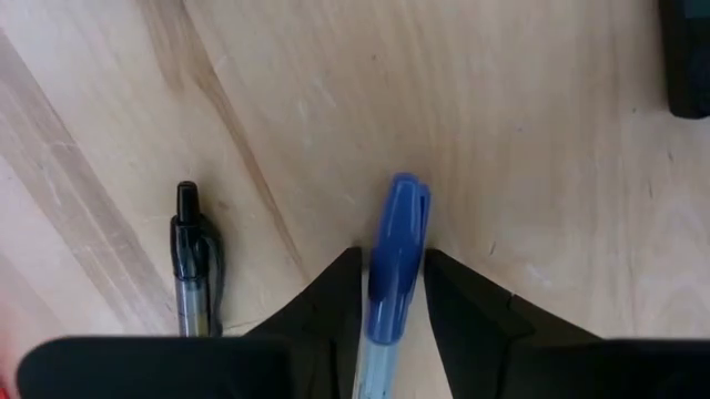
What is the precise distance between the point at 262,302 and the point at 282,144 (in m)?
0.052

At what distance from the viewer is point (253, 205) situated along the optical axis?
0.099m

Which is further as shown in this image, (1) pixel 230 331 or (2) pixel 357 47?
(1) pixel 230 331

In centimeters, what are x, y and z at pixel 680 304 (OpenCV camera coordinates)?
(9.4, 3.0, 10.3)

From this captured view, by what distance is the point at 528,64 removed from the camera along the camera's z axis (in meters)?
0.081

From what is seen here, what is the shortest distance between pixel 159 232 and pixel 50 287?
0.047 metres

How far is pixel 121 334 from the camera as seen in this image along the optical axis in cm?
12.2

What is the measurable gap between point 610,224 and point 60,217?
0.509 feet

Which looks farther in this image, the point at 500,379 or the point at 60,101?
the point at 60,101

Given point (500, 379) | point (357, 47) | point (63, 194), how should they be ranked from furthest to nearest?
1. point (63, 194)
2. point (357, 47)
3. point (500, 379)

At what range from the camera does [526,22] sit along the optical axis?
7.7 cm

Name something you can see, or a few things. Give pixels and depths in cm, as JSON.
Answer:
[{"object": "blue marker", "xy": [391, 266], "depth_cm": 9.7}, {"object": "black pen", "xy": [194, 261], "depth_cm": 10.2}]

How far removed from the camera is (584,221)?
0.312 feet

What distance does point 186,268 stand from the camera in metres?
0.102

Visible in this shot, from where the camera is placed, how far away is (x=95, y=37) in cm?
8.4

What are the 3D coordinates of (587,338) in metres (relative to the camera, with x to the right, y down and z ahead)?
(0.037, 0.022, 0.057)

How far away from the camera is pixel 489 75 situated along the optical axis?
0.269 ft

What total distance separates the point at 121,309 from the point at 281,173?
0.076 metres
